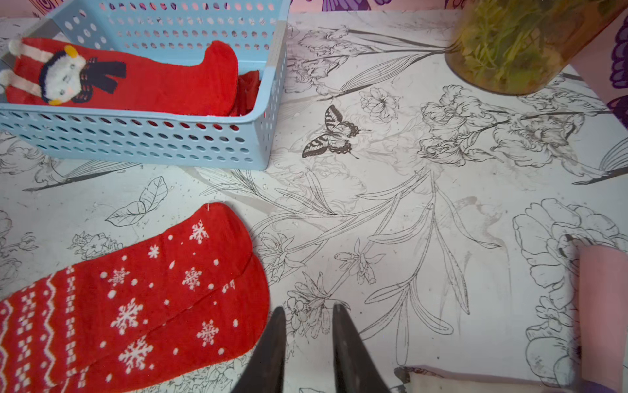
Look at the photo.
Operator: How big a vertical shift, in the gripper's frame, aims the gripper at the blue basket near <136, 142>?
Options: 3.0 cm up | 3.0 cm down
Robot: 3.0 cm up
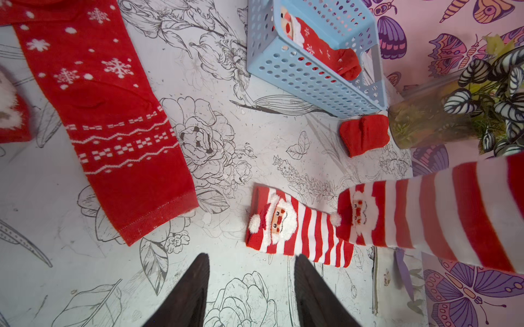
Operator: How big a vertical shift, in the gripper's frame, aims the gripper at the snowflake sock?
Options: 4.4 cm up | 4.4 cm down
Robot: 4.4 cm up
